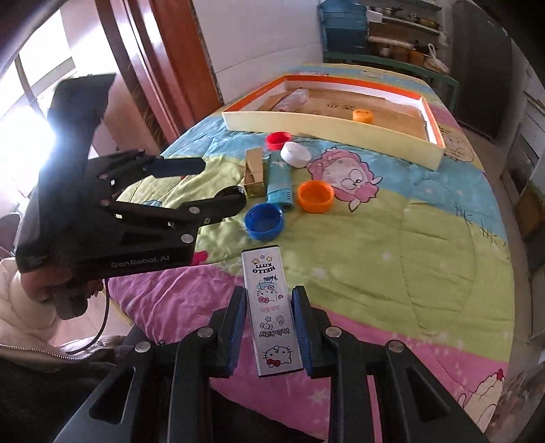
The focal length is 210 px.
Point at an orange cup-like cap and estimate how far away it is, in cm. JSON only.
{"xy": [315, 194], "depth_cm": 17.9}
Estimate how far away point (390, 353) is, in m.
0.060
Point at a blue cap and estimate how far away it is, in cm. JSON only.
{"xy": [264, 220], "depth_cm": 17.4}
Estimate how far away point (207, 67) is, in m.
0.313
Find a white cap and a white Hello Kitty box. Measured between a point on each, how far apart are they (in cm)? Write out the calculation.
White cap: pixel (294, 153), depth ≈ 19.4 cm
White Hello Kitty box: pixel (269, 306), depth ≈ 11.4 cm
Difference across the image ≈ 12.5 cm
Depth difference = 19.4 − 11.4 = 8.0 cm
Distance = √(difference across the image² + depth difference²) = √(12.5² + 8.0²) = 14.8 cm
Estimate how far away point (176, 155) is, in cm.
27.9
